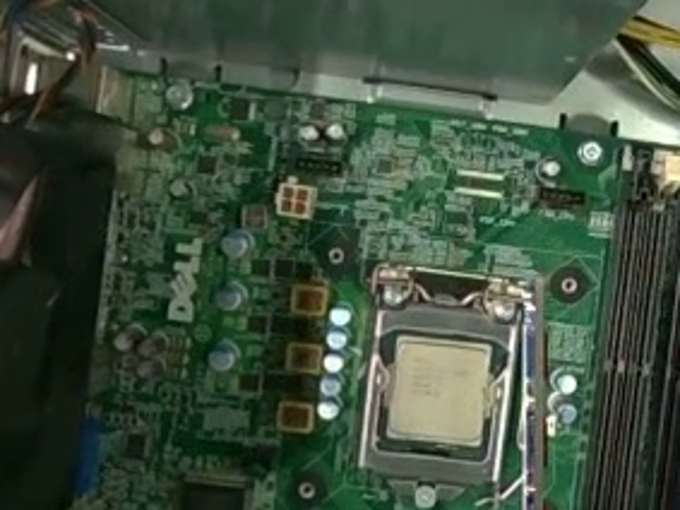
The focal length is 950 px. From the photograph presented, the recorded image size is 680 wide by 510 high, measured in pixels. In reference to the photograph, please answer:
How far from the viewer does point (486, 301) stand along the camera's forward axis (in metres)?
0.301

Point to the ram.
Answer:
(534, 448)

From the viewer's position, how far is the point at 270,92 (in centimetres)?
30.9

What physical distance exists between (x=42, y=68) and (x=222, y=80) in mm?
57

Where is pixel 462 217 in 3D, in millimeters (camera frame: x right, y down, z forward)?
(40, -12, 303)

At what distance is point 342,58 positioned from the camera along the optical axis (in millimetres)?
286

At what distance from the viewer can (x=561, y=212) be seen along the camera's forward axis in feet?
0.986

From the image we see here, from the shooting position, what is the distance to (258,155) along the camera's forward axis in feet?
1.013

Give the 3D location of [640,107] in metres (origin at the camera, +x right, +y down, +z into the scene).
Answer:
(0.100, -0.049, 0.306)

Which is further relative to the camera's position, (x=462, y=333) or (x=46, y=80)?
(x=462, y=333)

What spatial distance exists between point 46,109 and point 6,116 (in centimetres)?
1.0

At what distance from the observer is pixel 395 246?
30.5cm

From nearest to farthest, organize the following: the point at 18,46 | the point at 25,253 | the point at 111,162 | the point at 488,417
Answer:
1. the point at 25,253
2. the point at 111,162
3. the point at 18,46
4. the point at 488,417

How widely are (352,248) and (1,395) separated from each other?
4.85 inches

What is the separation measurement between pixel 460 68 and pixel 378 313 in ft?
0.268

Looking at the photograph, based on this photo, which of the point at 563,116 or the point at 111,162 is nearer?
the point at 111,162

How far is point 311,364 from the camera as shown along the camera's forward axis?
300 millimetres

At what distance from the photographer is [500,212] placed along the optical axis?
30.2 centimetres

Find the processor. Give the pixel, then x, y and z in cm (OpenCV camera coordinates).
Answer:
(445,393), at (3.4, 4.3, 29.9)
